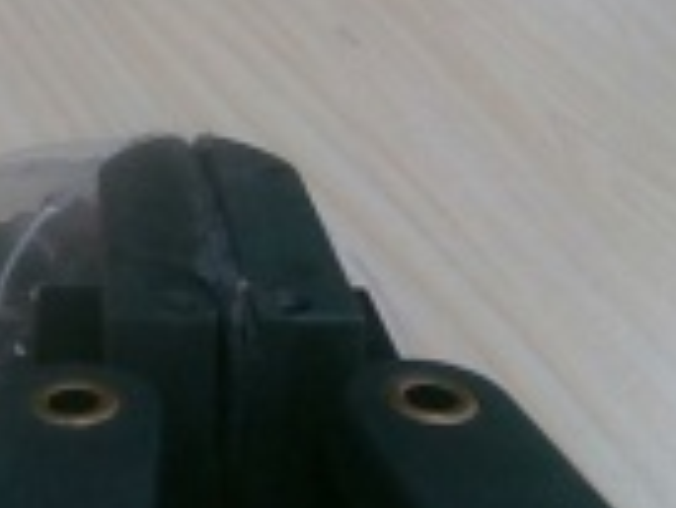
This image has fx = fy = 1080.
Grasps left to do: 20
Query: which is nearer, the table at [569, 56] or point [673, 411]
Result: point [673, 411]
Query: What distance separates point [594, 372] from the camera, in cm?
Result: 27.5
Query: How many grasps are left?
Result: There are 20 grasps left to do.
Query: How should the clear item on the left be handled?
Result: Grip it gently and slowly, since it looks like thin see-through plastic that could crumple or slip.
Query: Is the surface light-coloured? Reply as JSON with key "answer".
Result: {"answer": "yes"}
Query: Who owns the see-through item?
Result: I can't tell who owns it from the photo.
